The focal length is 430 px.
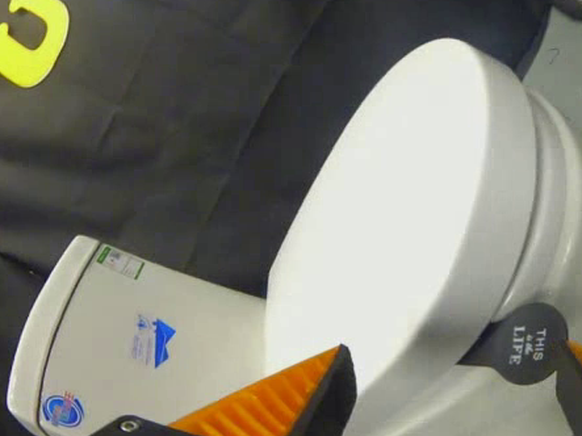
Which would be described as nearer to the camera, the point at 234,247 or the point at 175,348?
the point at 175,348

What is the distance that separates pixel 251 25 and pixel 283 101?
0.220 meters

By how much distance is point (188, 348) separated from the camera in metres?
0.437

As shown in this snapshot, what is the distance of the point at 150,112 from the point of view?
1.006 metres

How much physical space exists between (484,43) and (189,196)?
33.59 inches

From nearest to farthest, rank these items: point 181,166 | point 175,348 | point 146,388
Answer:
point 146,388, point 175,348, point 181,166

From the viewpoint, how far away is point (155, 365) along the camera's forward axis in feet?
1.324

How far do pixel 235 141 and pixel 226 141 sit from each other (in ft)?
0.077

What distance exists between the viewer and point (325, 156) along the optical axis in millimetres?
1031

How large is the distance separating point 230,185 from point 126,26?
532 mm

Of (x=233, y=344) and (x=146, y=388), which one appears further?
(x=233, y=344)

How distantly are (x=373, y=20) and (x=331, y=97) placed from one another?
23.0 centimetres

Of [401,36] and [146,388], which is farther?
[401,36]

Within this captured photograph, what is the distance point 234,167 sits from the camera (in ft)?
3.443

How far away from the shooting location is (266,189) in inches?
42.18

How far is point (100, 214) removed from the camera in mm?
1116

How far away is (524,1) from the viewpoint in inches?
33.12

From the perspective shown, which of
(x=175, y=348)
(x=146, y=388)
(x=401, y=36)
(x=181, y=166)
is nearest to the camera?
(x=146, y=388)

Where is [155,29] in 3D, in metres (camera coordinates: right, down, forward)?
(-0.371, -0.484, 0.924)

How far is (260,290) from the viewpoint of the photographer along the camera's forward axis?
47.46 inches

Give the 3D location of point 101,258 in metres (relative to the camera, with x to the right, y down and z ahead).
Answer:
(-0.244, 0.060, 0.502)

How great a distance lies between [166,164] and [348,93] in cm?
49.4

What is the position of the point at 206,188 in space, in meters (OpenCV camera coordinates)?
(-0.216, -0.078, 1.076)
